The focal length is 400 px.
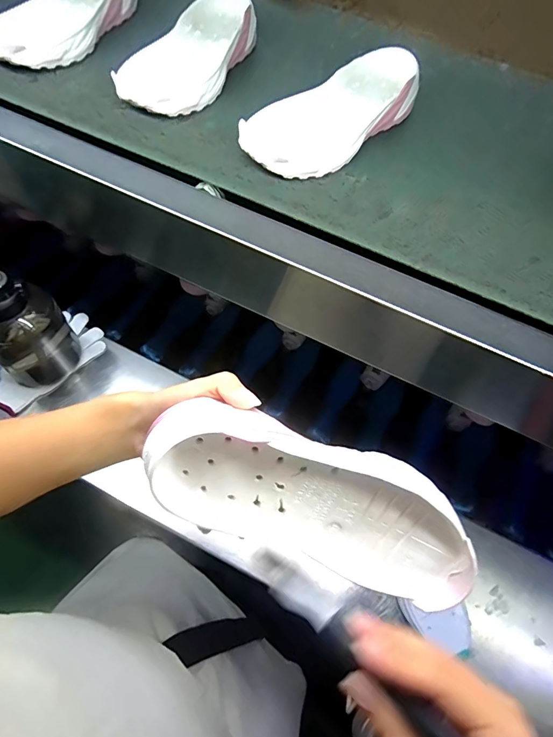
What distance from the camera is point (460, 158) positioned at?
419mm

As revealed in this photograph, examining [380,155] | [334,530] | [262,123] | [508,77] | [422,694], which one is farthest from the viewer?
[508,77]

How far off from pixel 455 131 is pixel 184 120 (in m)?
0.290

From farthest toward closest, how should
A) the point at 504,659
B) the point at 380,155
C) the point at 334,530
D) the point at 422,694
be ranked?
the point at 504,659, the point at 380,155, the point at 334,530, the point at 422,694

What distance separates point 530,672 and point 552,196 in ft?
2.016

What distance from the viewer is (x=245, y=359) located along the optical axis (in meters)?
0.788

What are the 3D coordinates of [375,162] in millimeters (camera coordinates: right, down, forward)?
(101, -211, 408)

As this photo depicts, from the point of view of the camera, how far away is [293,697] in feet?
1.853

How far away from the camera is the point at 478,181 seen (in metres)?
0.406

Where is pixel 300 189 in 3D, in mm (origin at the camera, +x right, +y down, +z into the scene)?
(23, -170, 380)

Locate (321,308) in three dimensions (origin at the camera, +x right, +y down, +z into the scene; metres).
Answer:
(0.089, -0.117, 0.777)

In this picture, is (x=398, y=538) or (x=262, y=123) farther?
(x=262, y=123)

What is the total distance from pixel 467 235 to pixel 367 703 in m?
0.364

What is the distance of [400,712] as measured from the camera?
18.7cm

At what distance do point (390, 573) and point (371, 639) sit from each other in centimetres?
10.7

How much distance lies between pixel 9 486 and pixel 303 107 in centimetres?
40.8

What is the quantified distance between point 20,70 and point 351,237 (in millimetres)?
363

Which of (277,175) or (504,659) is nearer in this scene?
(277,175)

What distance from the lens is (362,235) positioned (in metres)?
0.365

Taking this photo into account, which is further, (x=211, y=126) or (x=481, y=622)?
(x=481, y=622)

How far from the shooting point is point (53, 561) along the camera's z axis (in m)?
0.801

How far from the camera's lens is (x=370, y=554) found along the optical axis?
29.8 cm

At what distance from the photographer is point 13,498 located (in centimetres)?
29.1
